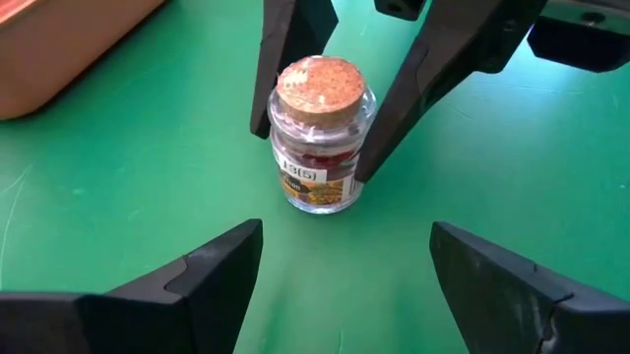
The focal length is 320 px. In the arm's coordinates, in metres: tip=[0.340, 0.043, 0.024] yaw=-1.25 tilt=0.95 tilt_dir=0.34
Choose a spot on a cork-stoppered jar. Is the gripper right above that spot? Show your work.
Cork-stoppered jar: pixel (319, 138)
Going straight down, the gripper lands at: (344, 267)
Offset right in the picture ≈ -0.009 m
Offset up in the picture ≈ 0.022 m
Picture right, in the arm's axes = (cos(yaw), sin(yaw)) = (cos(-1.25), sin(-1.25)) = (0.315, -0.949)
Picture up, in the arm's axes = (-sin(yaw), cos(yaw)) = (0.949, 0.315)
Move = offset right × picture right + offset up × picture up = -0.009 × (0.315, -0.949) + 0.022 × (0.949, 0.315) = (0.018, 0.015) m
Goal = tip + move = (0.340, 0.043) + (0.018, 0.015) = (0.358, 0.058) m
Distance to move = √(0.018² + 0.015²) = 0.023 m
Lined up (within 0.02 m)? 0.023 ≥ 0.02, so no
